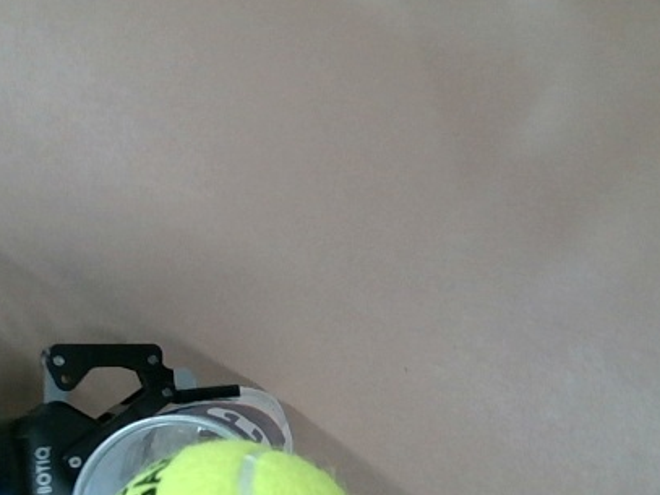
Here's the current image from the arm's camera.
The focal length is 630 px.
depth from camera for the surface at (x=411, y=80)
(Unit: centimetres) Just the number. 45.3
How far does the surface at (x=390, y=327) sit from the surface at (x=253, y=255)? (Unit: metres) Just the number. 0.107
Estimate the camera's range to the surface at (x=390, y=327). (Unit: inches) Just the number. 17.0
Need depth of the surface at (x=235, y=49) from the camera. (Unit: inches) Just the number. 18.2
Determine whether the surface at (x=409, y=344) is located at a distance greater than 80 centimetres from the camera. nope
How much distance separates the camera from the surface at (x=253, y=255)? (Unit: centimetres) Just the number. 44.2
